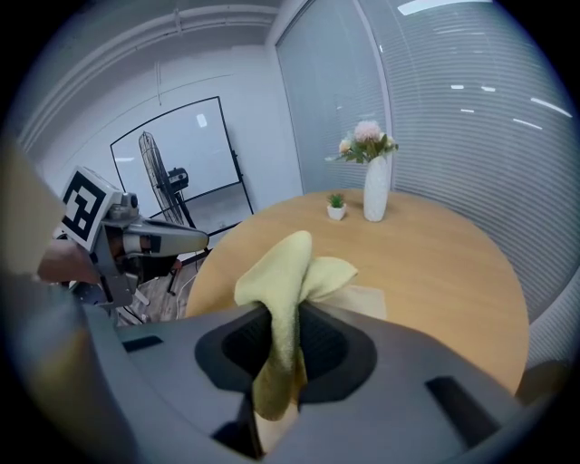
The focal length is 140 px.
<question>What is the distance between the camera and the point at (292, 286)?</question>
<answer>9.6 centimeters</answer>
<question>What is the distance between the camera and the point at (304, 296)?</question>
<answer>10.0 centimeters</answer>
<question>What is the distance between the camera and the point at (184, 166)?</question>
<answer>104.6 centimeters</answer>
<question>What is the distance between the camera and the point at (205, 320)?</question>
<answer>6.0 centimeters</answer>
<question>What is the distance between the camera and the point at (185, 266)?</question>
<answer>161.3 centimeters</answer>
